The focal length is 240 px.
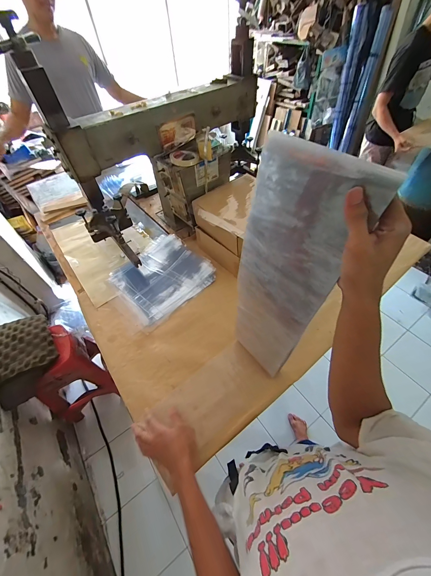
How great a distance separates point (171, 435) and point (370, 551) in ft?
1.370

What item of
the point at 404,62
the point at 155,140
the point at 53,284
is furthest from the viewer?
the point at 53,284

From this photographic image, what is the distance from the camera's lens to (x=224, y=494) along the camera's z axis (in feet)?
1.752

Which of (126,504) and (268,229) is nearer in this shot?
(268,229)

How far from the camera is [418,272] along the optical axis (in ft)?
5.816

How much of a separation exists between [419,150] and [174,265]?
71.13 inches

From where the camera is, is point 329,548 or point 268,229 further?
point 268,229

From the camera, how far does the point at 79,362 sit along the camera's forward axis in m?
1.122

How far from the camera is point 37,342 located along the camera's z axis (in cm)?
104.0

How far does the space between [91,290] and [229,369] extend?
565 mm

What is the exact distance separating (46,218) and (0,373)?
716 mm

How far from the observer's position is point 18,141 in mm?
1768

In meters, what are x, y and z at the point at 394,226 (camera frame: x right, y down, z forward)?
(0.188, -0.064, 0.248)

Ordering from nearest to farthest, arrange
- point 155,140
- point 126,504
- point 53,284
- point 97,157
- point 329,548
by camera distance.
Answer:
point 329,548 < point 97,157 < point 155,140 < point 126,504 < point 53,284

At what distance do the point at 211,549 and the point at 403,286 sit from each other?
1.969 m

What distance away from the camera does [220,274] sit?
0.839m

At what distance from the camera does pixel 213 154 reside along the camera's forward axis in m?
0.787

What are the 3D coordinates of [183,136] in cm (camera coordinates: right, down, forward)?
(-10.6, -50.4, 78.9)

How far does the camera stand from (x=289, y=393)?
1391 millimetres

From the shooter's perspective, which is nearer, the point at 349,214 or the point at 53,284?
the point at 349,214

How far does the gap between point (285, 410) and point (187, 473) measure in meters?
1.041

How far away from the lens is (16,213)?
1.791m

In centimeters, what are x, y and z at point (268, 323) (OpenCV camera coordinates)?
(10.1, 6.9, 45.3)
